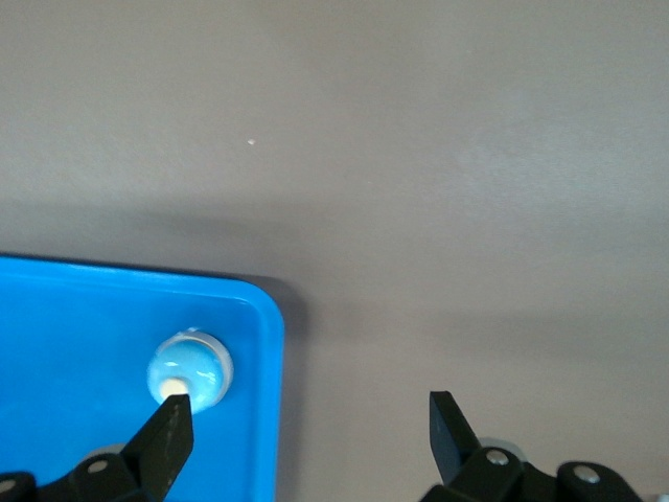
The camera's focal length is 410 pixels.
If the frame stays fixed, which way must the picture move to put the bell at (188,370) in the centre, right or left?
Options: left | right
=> right
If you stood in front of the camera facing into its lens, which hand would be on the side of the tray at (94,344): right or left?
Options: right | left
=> right
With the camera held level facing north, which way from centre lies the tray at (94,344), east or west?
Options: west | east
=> west
